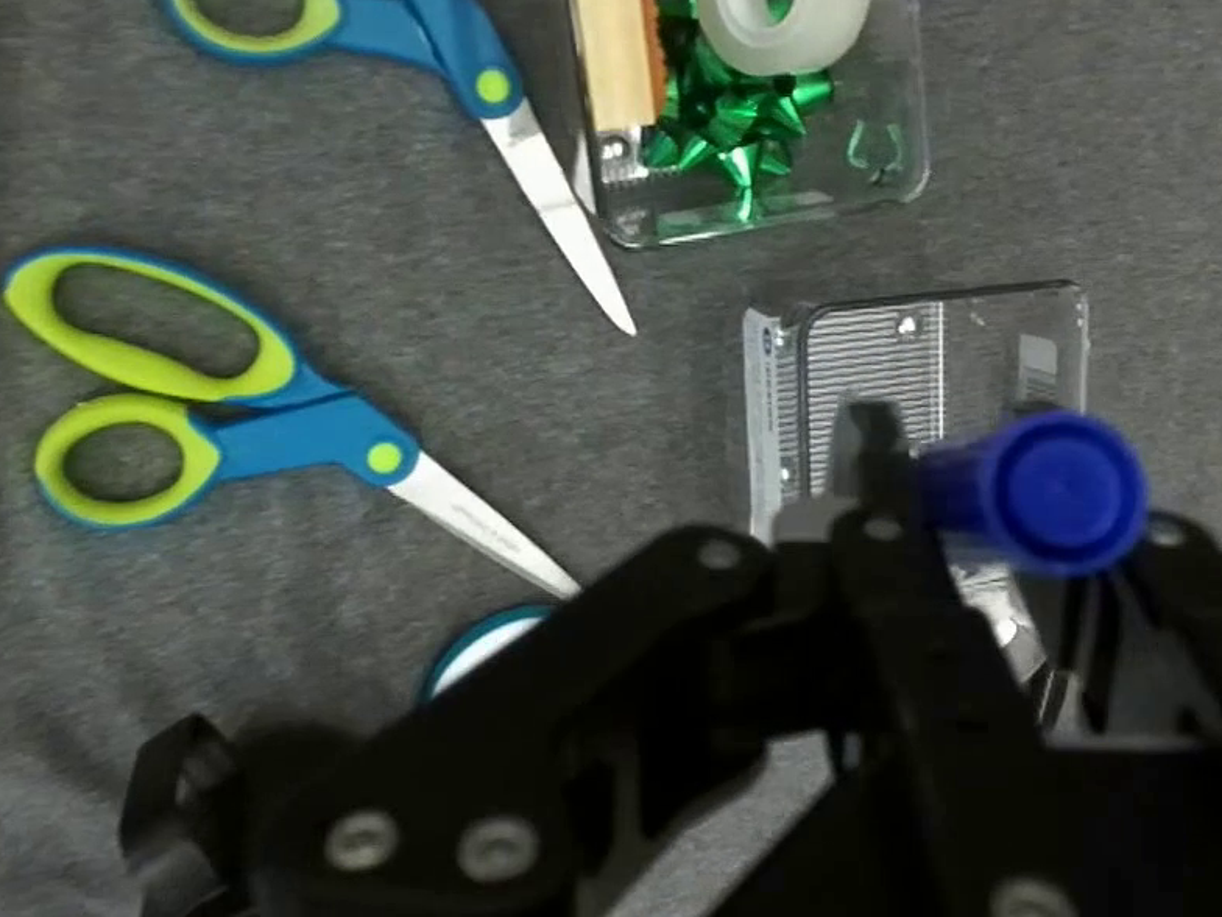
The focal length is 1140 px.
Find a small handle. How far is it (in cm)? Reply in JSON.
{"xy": [153, 412], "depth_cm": 34.2}
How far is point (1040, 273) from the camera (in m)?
0.46
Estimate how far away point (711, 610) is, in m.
0.11
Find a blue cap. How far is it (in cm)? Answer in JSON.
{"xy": [1040, 490], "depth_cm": 12.9}
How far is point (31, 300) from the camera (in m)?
0.33
